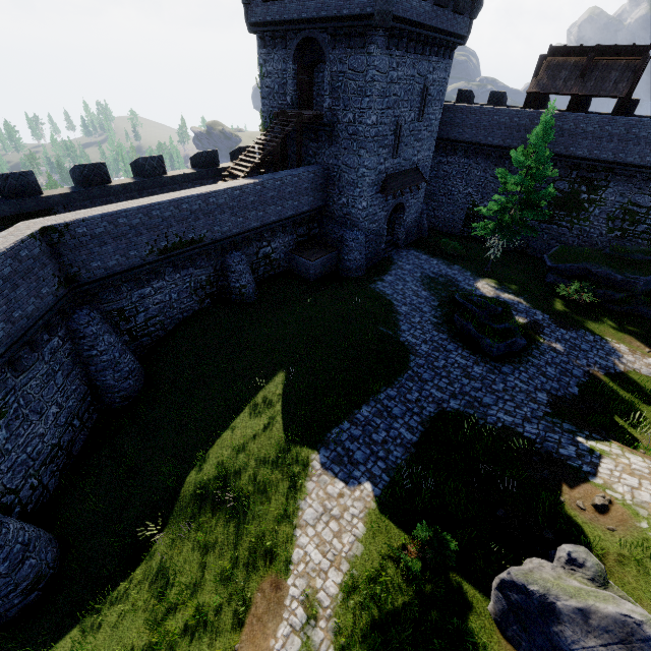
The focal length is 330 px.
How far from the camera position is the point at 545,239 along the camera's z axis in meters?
28.1

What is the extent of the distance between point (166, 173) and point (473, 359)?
64.9 ft

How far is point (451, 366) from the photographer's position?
16.2 metres

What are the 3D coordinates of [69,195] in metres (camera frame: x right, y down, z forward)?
(-12.20, -6.19, 15.52)

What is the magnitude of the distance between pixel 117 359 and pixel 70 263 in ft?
15.4

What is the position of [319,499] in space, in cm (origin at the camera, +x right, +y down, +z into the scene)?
(-19, 592, 1105)

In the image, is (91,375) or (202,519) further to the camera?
(91,375)

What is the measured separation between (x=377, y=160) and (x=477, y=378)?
1503cm

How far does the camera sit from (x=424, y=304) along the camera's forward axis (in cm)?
2116

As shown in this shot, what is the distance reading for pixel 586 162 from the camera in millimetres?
23938

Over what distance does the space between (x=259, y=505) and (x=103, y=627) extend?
5.45 meters

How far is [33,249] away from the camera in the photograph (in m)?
11.7

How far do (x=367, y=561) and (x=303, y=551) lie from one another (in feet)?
6.33

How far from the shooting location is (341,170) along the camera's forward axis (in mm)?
21906

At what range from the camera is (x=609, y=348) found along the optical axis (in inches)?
720

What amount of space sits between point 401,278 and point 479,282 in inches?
226

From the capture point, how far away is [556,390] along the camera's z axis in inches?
597

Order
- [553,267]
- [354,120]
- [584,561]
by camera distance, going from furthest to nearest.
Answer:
[553,267], [354,120], [584,561]

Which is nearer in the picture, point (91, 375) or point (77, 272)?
point (77, 272)

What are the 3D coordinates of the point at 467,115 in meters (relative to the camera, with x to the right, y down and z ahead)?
(11.94, -17.68, 27.39)

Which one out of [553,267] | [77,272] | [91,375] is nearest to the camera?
[77,272]

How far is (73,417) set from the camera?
14398 mm

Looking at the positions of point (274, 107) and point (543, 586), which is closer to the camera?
point (543, 586)
